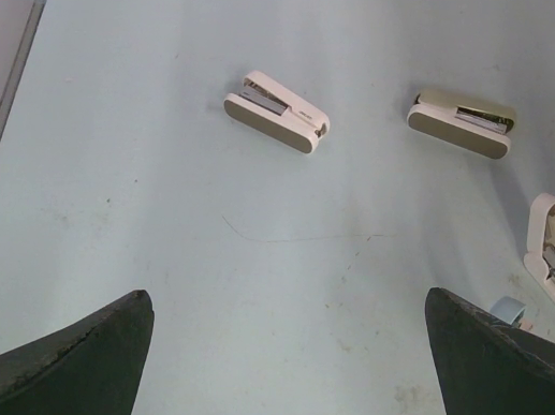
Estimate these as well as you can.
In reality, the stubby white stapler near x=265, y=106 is 4.9cm wide.
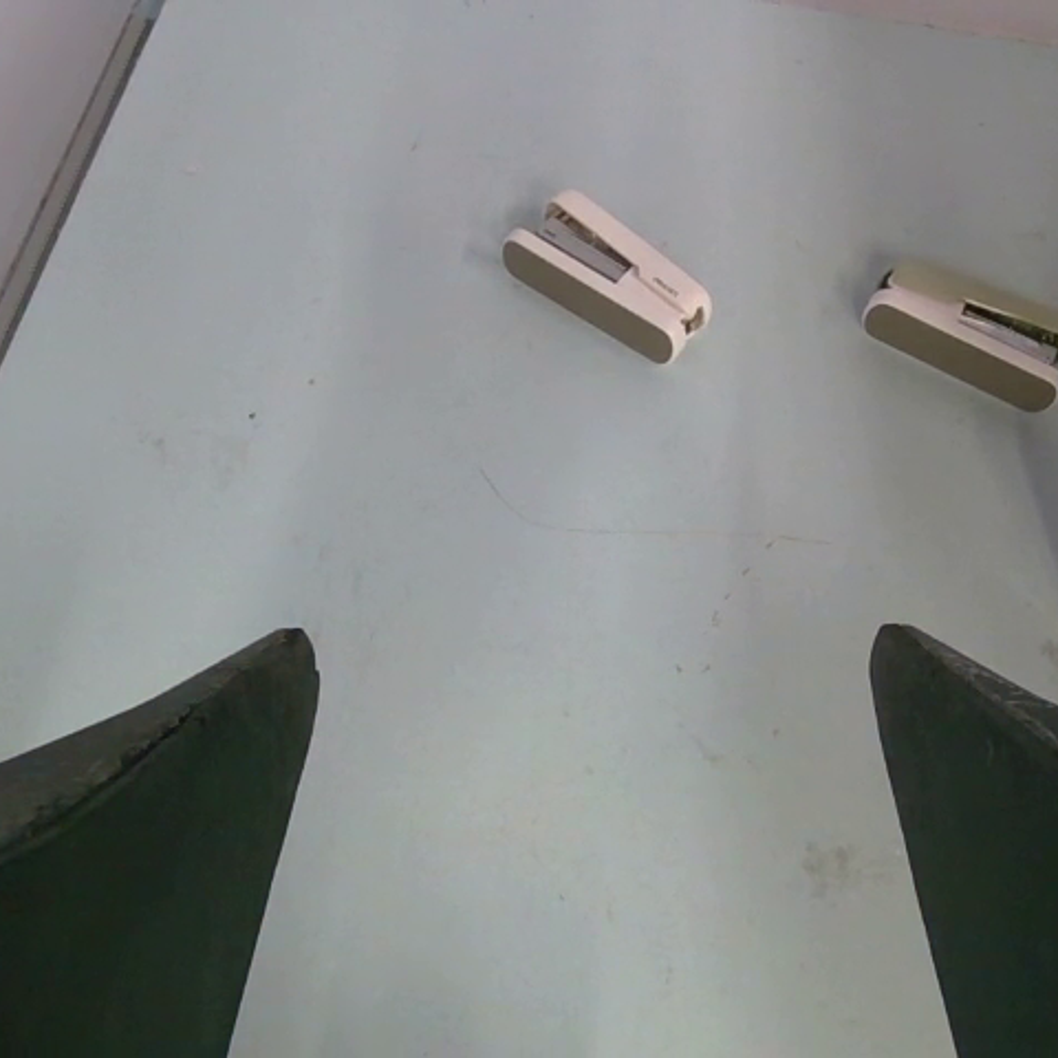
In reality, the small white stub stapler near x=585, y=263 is 4.9cm wide.
